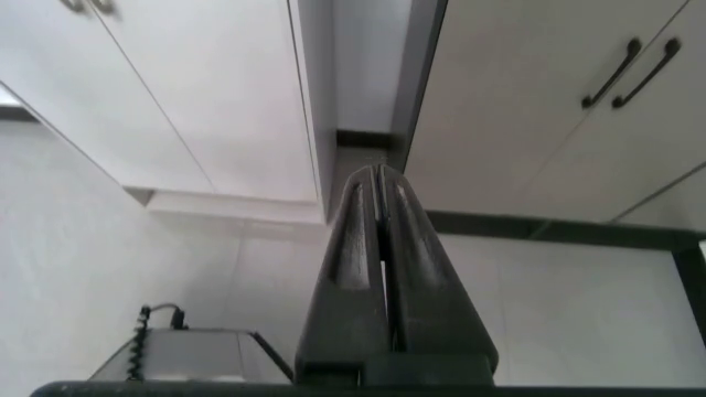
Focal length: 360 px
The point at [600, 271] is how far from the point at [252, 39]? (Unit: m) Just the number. 1.131
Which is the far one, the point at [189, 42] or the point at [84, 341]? point at [84, 341]
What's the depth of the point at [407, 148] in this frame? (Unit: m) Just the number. 0.862
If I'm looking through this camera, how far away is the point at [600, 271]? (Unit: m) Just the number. 1.068
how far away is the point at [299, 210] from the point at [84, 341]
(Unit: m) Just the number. 0.639
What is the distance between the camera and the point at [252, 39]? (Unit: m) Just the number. 0.543
